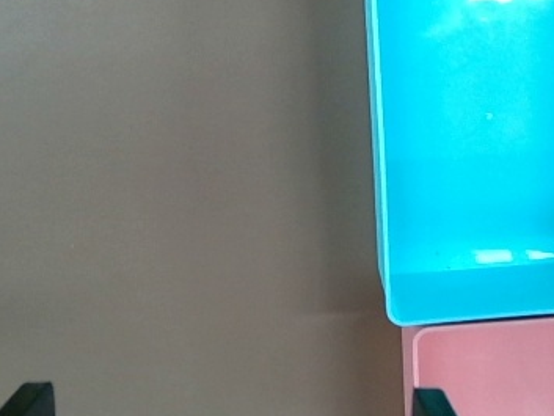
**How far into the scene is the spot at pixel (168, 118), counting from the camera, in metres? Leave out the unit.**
0.58

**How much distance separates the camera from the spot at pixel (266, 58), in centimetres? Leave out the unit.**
57

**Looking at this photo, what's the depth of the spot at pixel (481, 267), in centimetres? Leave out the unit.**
60

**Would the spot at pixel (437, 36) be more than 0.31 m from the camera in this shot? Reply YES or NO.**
YES.

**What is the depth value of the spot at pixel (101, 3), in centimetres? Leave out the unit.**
56

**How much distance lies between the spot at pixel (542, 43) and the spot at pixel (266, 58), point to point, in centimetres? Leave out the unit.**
26

